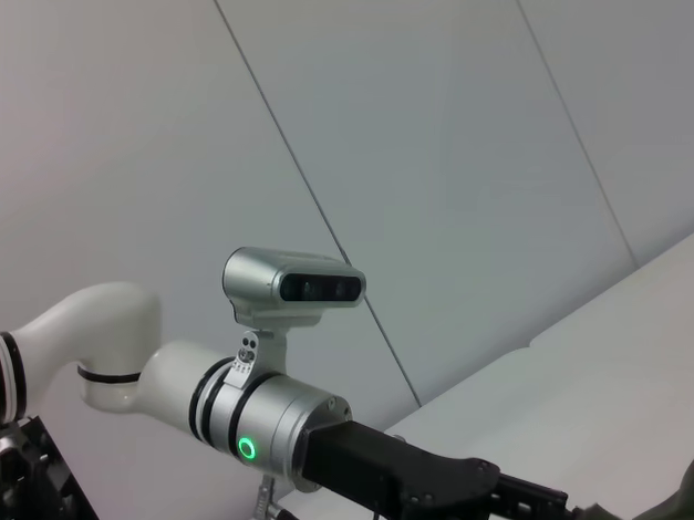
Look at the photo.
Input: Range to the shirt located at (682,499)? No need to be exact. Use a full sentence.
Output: The shirt located at (682,499) lies at roughly 43 cm from the camera.
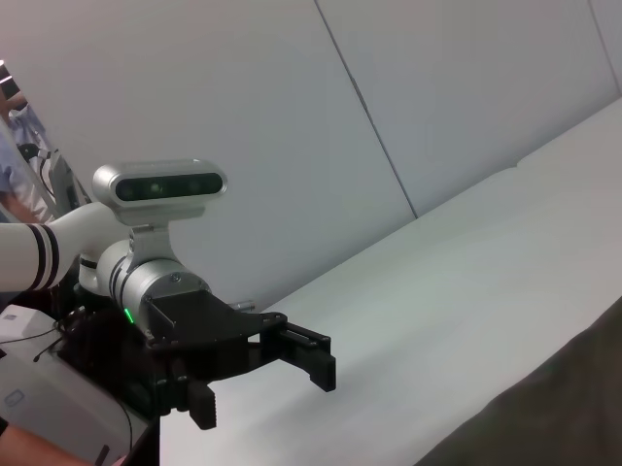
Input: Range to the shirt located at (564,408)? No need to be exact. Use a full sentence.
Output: The shirt located at (564,408) lies at roughly 38 cm from the camera.
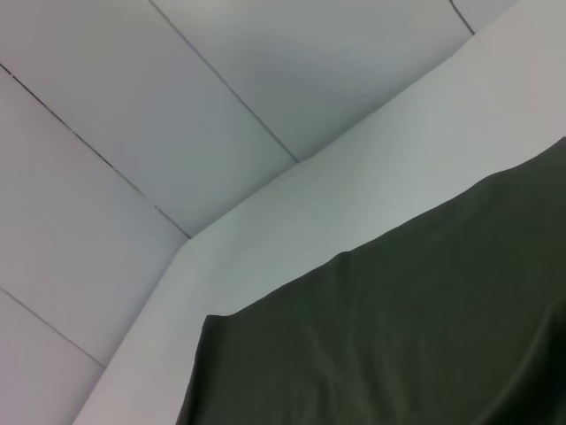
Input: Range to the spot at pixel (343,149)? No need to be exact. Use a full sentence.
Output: The spot at pixel (343,149) lies at roughly 95 cm from the camera.
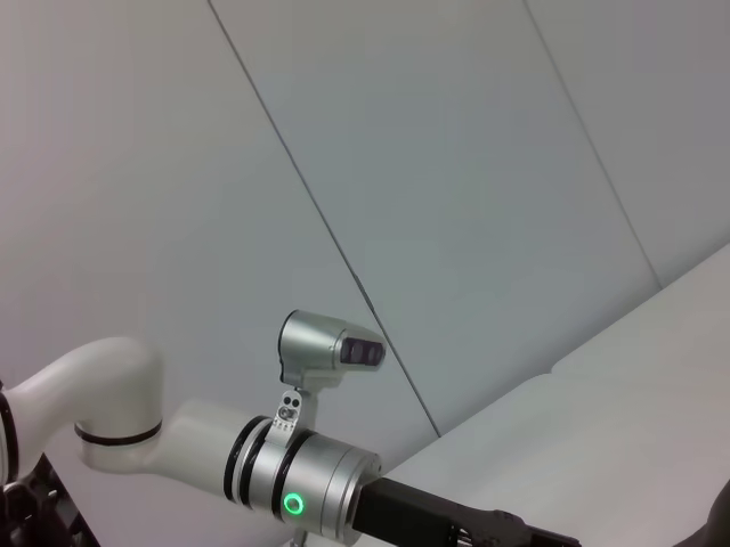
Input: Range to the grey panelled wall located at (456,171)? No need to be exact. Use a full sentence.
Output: The grey panelled wall located at (456,171) lies at roughly 90 cm from the camera.
